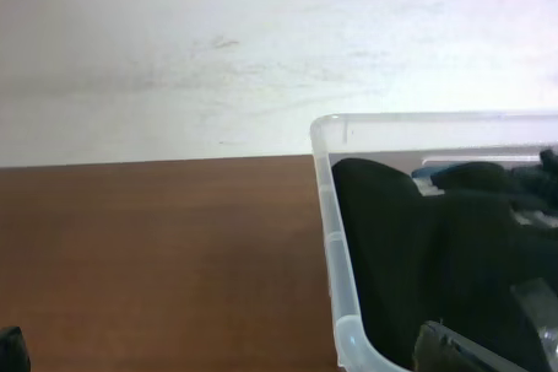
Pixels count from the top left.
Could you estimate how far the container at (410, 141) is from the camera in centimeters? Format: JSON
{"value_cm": 35.3}
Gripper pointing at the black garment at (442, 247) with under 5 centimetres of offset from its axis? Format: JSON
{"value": false}
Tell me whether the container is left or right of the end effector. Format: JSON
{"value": "right"}
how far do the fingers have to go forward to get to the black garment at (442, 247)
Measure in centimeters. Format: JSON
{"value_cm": 9.2}
